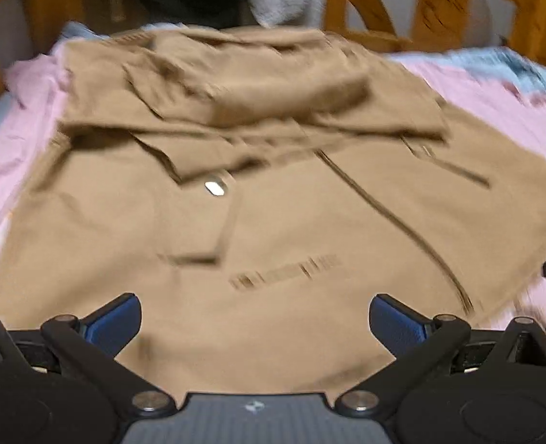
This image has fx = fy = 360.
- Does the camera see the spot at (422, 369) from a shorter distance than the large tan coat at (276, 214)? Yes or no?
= yes
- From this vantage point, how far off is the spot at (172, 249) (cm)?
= 22.9
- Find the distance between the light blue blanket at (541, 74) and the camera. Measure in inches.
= 21.9
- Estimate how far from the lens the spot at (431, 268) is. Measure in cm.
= 24.2
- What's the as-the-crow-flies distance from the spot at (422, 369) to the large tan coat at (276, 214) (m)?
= 0.216
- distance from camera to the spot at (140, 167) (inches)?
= 11.4
